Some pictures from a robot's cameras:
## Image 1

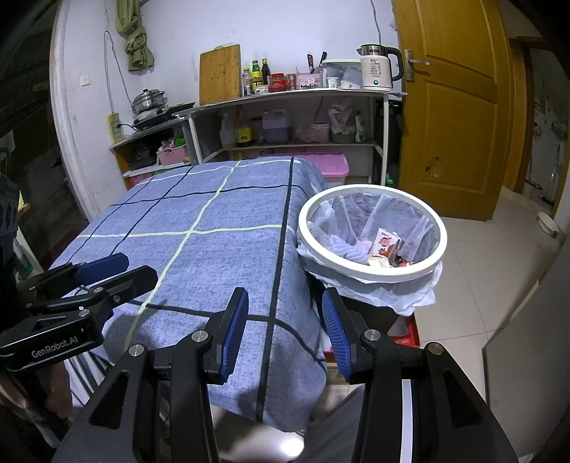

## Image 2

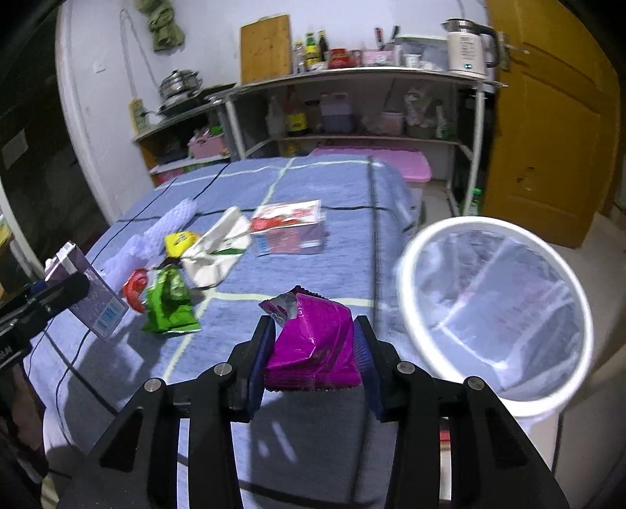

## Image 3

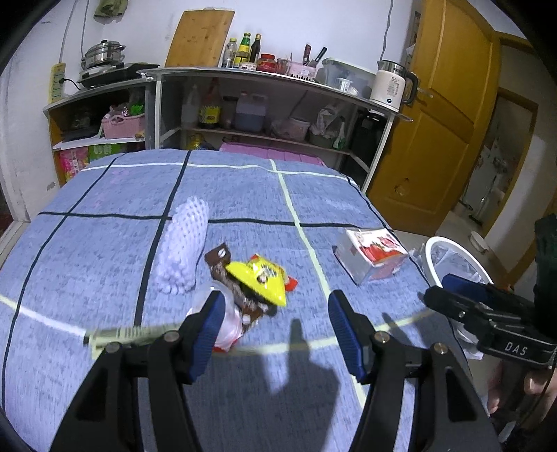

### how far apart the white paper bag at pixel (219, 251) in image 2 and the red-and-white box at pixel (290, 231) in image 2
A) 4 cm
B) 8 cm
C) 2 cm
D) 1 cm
B

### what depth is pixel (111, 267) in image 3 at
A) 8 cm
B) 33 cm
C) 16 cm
C

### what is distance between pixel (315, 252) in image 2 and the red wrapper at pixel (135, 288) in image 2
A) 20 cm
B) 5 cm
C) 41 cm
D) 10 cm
A

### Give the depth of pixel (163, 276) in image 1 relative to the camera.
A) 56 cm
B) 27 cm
B

